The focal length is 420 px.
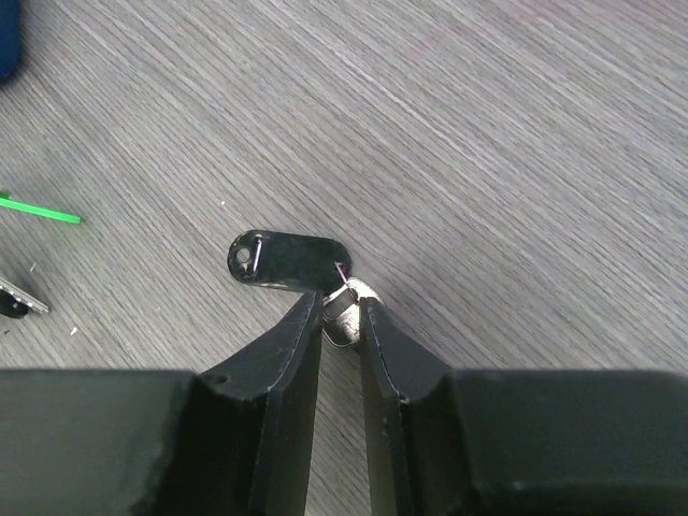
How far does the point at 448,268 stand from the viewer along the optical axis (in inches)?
6.12

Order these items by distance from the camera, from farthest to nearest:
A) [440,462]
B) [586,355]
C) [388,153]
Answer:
[388,153] → [586,355] → [440,462]

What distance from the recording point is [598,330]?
5.73 inches

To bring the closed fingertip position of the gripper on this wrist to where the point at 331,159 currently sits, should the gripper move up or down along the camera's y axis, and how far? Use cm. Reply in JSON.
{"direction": "up", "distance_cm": 5.7}

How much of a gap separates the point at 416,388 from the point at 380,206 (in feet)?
0.33

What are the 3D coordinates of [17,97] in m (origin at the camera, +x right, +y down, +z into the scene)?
(-0.151, -0.074, 0.192)

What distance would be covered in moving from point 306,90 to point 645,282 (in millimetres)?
149

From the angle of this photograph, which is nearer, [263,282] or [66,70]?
[263,282]

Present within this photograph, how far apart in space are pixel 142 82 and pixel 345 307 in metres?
0.14

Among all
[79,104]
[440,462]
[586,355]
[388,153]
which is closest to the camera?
[440,462]

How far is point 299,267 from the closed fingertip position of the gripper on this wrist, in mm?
22

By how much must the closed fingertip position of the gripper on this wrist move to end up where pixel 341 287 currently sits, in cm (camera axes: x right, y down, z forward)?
(0.1, -0.7, 0.7)

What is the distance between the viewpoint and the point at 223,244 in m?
0.17

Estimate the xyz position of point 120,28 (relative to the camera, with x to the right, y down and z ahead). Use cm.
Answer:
(-10.5, -10.7, 19.5)

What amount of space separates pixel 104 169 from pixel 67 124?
31 mm

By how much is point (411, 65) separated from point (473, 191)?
0.200ft

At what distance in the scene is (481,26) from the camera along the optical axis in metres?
0.17

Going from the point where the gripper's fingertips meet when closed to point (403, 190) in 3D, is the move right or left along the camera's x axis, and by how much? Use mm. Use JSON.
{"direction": "right", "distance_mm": 25}

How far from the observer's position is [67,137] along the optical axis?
18.5 cm

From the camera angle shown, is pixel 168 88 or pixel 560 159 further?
pixel 168 88

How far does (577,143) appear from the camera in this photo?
16.0 centimetres

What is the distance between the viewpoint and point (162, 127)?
181 millimetres

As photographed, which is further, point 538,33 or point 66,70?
point 66,70

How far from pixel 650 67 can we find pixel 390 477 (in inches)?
7.29

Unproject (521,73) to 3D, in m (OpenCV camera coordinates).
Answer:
(0.071, -0.074, 0.169)

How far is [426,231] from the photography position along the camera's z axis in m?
0.16

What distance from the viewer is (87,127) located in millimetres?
185
